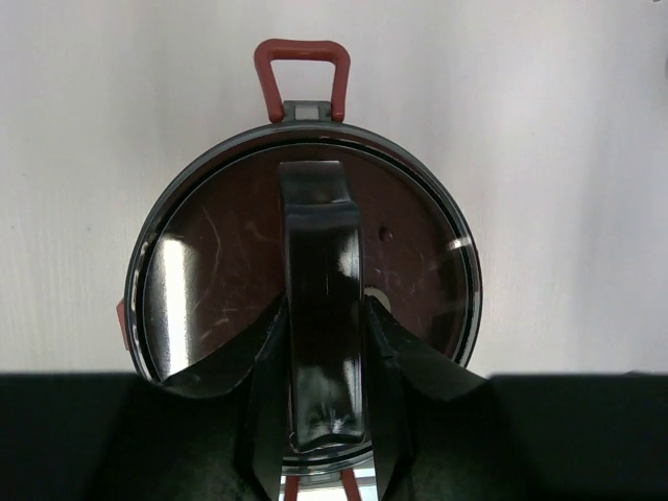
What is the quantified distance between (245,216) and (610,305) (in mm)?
398

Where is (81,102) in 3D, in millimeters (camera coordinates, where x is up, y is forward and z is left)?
(111, 295, 186)

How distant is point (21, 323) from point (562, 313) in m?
0.469

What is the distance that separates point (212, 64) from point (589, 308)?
404 millimetres

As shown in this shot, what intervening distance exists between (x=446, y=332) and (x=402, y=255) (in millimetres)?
39

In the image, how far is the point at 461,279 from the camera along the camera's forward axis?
0.171 m

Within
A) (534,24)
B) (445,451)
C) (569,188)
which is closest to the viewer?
(445,451)

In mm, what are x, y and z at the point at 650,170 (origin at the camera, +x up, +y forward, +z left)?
(80, 382, -300)

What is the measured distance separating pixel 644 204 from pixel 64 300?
52.1 centimetres

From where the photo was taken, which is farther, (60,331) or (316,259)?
(60,331)

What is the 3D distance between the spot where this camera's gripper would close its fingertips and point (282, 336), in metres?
0.031

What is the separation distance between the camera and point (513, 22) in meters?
0.338

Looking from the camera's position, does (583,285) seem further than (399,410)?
Yes

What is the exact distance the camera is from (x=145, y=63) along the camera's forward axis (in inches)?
11.71

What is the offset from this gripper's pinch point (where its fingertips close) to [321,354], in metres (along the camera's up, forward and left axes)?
(-0.011, -0.026, 0.002)

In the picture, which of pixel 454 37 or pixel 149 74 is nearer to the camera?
pixel 149 74

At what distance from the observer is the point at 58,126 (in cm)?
29.4

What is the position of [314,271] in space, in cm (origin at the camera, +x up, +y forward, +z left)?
(-0.5, 11.9, 0.6)

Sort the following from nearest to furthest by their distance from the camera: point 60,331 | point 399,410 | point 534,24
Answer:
point 399,410, point 60,331, point 534,24

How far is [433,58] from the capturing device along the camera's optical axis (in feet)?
1.088

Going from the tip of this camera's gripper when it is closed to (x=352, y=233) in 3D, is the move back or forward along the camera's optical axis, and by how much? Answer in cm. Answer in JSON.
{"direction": "back", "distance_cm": 3.0}

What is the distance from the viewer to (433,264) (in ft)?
0.556

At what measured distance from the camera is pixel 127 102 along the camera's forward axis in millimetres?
299

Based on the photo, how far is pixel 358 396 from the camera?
0.127 metres

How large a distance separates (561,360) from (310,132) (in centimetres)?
37.2

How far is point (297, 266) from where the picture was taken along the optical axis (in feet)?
0.388

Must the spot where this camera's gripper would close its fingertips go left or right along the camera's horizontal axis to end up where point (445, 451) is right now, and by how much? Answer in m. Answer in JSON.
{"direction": "right", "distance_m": 0.017}
